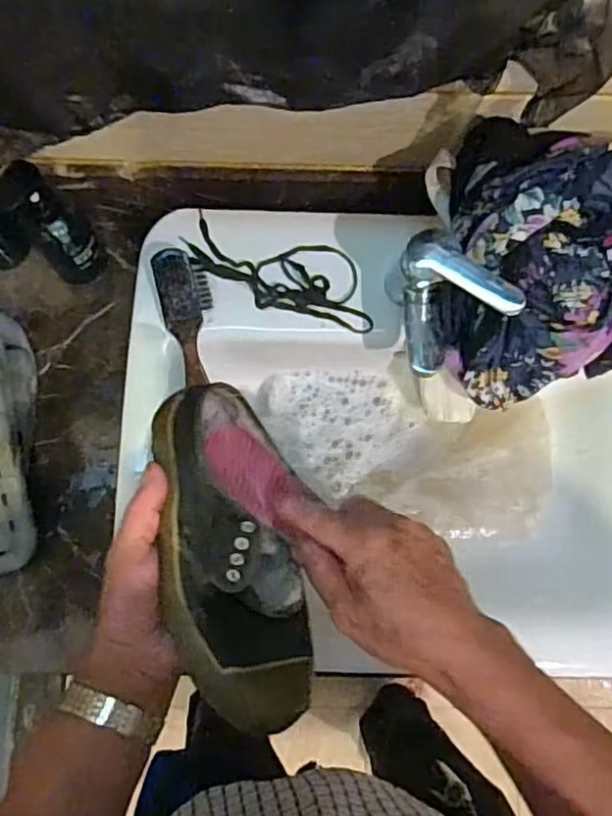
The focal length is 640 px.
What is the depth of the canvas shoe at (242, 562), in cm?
46.6
